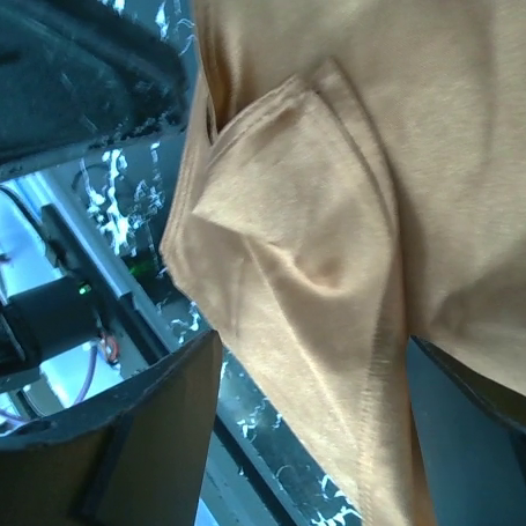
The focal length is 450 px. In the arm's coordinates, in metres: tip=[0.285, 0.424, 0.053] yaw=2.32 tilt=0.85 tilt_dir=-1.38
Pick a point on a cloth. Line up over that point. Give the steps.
Cloth: at (446, 172)
Spot straight below the gripper: (373, 303)
Gap right in the image ≈ 0.022 m
Gap up in the image ≈ 0.052 m
Image right, in the arm's axes = (cos(yaw), sin(yaw)) = (cos(2.32), sin(2.32)) = (-0.681, 0.732)
Image up, in the arm's axes = (-sin(yaw), cos(yaw)) = (-0.732, -0.681)
Move = gap right * image right + gap up * image up = 0.022 * (-0.681, 0.732) + 0.052 * (-0.732, -0.681) = (-0.053, -0.019) m
New position = tip + move = (0.285, 0.424) + (-0.053, -0.019) = (0.232, 0.405) m
Length of the move = sqrt((-0.053)^2 + (-0.019)^2) = 0.056 m
Already lined up (within 0.02 m)? 0.056 >= 0.02, so no
